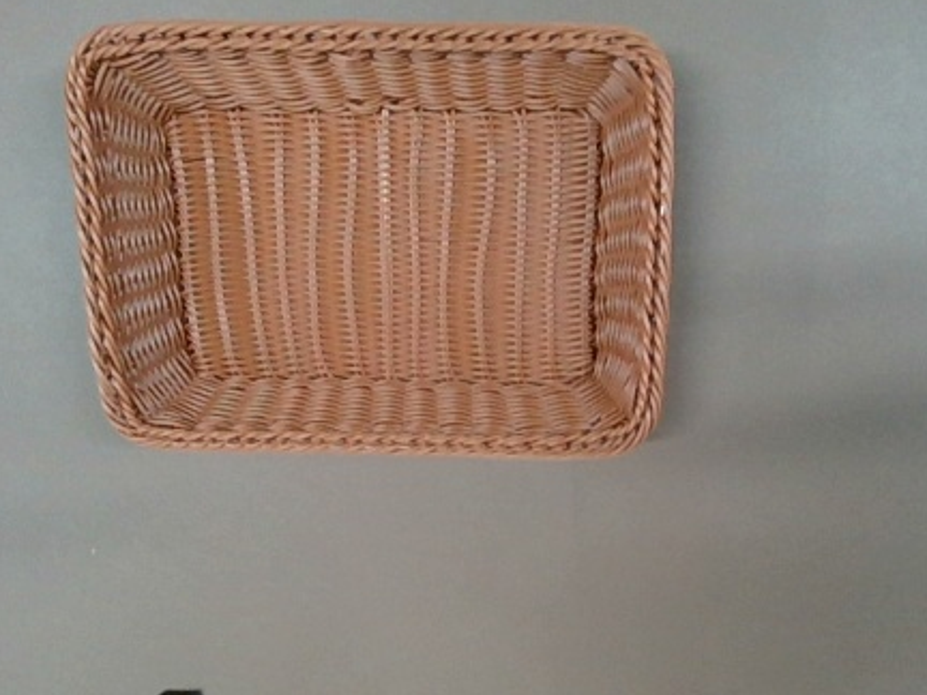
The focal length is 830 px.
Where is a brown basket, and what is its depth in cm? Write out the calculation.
Position in the image: (365, 237)
Opposite edges: (80, 235), (668, 241)
Size in the image = √((668 - 80)² + (241 - 235)²) = 588 px
Physical size ≈ 34.4 cm
Depth = focal length · physical size / size in the image = 830 · 34.4 / 588 = 48.6 cm
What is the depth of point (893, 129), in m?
0.52
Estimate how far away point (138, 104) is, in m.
0.50
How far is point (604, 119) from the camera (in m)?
0.51
